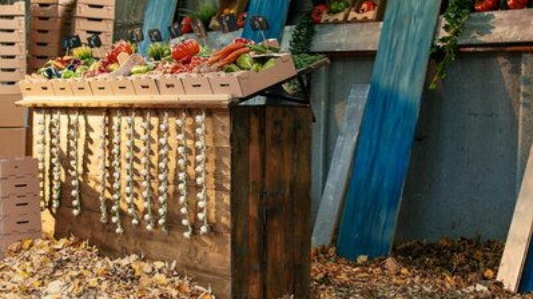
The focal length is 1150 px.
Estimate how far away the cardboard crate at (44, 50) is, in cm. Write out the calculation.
Opposite edges: (27, 48), (61, 48)
Real size ≈ 26.8 cm
Apparent size = 61 − 27 = 34 px
Distance from the camera = focal length × real size ÷ apparent size = 1150 × 26.8 ÷ 34 = 906.5 cm
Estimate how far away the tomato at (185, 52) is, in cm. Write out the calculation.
Opposite edges: (171, 51), (200, 51)
Real size ≈ 16.8 cm
Apparent size = 200 − 171 = 29 px
Distance from the camera = focal length × real size ÷ apparent size = 1150 × 16.8 ÷ 29 = 666.2 cm
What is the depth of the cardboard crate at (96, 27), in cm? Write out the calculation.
Opposite edges: (73, 26), (114, 26)
Real size ≈ 32.4 cm
Apparent size = 114 − 73 = 41 px
Distance from the camera = focal length × real size ÷ apparent size = 1150 × 32.4 ÷ 41 = 908.8 cm
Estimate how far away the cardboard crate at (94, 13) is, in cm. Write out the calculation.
Opposite edges: (74, 10), (115, 13)
Real size ≈ 32.1 cm
Apparent size = √((115 − 74)² + (13 − 10)²) = 41 px
Distance from the camera = focal length × real size ÷ apparent size = 1150 × 32.1 ÷ 41 = 900.4 cm
